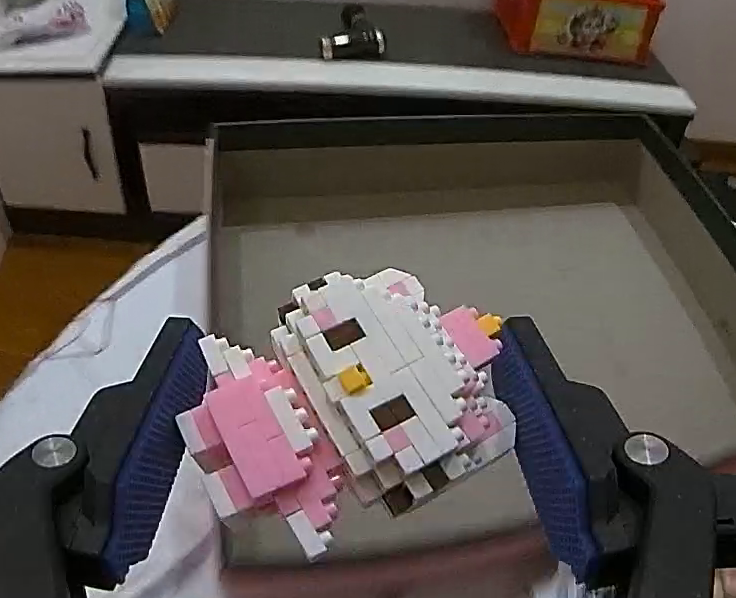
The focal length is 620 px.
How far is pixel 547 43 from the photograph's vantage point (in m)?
1.151

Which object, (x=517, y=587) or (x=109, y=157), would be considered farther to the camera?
(x=109, y=157)

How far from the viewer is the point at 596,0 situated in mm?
1076

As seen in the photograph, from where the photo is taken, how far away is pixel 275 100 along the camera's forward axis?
3.431 feet

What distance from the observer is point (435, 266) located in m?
0.343

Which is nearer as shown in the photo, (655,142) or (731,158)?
(655,142)

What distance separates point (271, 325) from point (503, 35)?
112.5 cm

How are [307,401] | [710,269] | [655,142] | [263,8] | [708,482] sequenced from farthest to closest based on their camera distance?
[263,8] → [655,142] → [710,269] → [307,401] → [708,482]

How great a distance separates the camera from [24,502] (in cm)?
7.0

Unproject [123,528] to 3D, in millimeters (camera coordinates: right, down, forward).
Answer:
(-33, 34, 78)

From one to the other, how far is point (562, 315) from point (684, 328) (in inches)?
3.06

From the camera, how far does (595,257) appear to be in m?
0.359

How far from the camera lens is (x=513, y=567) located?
23.5 cm

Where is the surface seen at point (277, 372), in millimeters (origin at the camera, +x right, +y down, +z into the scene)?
(-17, 14, 114)

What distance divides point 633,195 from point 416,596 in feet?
0.962

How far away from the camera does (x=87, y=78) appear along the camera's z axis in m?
0.965

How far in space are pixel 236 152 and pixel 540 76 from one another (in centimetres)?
94.8
